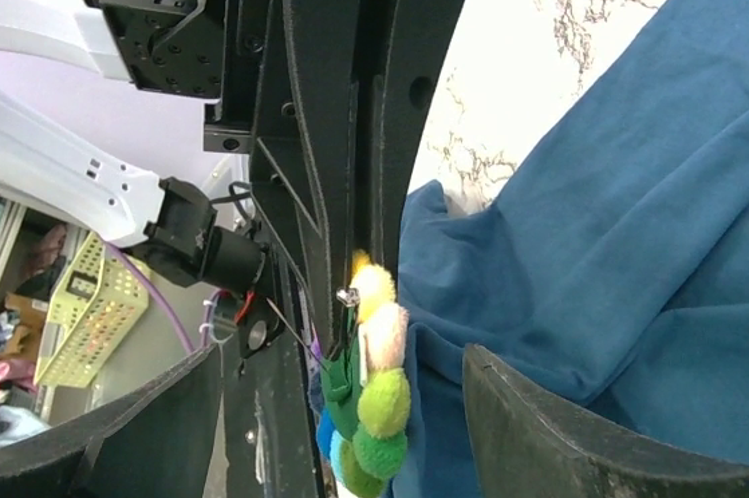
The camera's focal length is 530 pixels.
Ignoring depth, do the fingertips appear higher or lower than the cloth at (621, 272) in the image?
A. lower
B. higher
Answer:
A
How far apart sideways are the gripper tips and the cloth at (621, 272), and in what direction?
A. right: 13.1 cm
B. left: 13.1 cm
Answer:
A
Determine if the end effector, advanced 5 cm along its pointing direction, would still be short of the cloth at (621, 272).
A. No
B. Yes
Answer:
B
